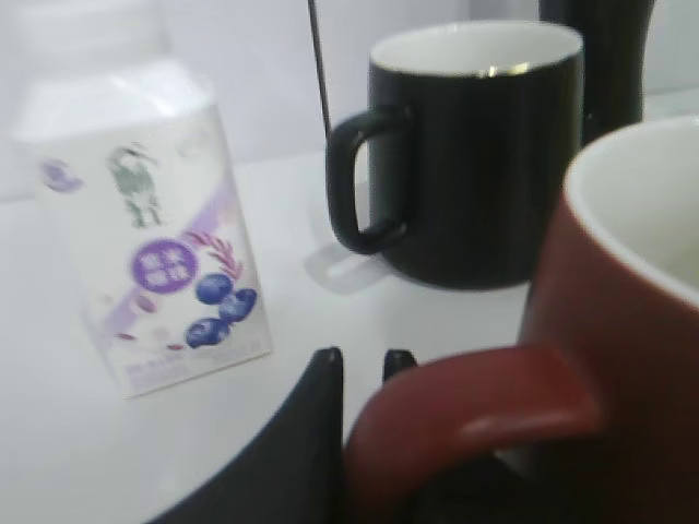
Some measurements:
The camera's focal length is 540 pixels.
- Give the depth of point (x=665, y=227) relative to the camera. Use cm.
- 10.2 centimeters
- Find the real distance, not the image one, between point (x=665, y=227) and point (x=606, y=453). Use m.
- 0.051 meters
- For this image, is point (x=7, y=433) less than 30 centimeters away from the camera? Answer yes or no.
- Yes
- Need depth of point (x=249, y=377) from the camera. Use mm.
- 189 millimeters
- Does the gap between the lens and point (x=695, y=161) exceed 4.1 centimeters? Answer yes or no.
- Yes
